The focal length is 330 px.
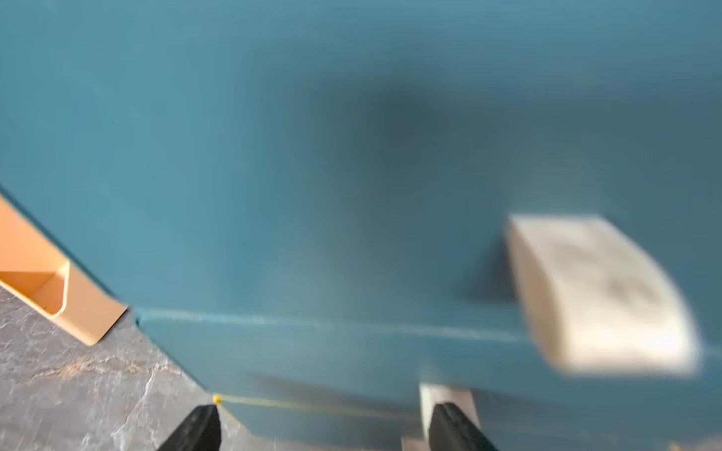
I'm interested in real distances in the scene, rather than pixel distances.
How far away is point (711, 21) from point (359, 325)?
6.8 centimetres

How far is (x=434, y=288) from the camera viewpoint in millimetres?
68

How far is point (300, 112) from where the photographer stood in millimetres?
41

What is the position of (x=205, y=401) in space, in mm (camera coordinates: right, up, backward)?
(-103, -108, -206)

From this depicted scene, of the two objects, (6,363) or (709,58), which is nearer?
(709,58)

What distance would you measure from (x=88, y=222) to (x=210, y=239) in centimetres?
2.3

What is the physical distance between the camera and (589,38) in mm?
36

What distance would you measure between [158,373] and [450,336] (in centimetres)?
22.2

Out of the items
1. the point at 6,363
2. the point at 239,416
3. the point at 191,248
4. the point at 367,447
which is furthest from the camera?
the point at 6,363

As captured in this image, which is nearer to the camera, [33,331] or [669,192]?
[669,192]

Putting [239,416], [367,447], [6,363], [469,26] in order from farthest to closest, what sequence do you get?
[6,363] → [367,447] → [239,416] → [469,26]

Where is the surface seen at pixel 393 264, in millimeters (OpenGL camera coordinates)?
(6, -7, -63)

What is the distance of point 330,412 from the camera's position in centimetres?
13.6

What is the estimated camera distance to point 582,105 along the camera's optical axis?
0.041 meters

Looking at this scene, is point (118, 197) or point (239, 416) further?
point (239, 416)

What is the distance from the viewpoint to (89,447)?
7.29 inches

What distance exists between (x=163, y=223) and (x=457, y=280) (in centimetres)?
5.5

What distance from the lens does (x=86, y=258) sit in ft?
0.211

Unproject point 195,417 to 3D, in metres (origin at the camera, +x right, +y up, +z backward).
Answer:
(-0.043, -0.046, -0.080)

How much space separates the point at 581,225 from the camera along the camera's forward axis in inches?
2.05

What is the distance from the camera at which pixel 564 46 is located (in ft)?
0.120

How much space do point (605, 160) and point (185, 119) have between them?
53mm

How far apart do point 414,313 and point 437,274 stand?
0.014 meters
